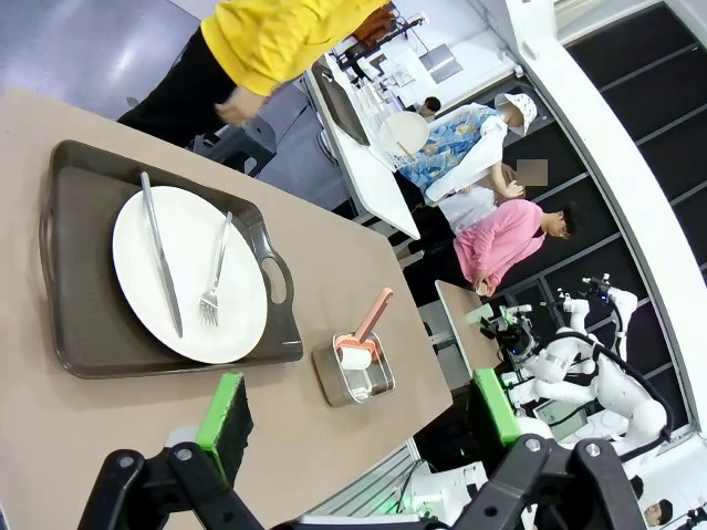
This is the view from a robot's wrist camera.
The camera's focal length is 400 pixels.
Operator: which is nearer, the point at (394, 428) or the point at (698, 322)
Answer in a sentence.
Robot: That's the point at (394, 428).
Operator: If I'm looking through this camera, how far away is the point at (56, 451)? In cm, please. Answer in a sentence.
Robot: It's roughly 25.9cm from the lens.
Operator: Does the point at (31, 149) appear deeper in the image than the point at (191, 156)?
Robot: no
Operator: Please report the distance between the lens and the point at (544, 354). In cm, please. Tell me briefly.
Robot: About 111.0cm from the camera.
Operator: At what distance from the camera does the point at (485, 110) appear? In cm, please. Answer in a sentence.
Robot: It's 215.1cm away.
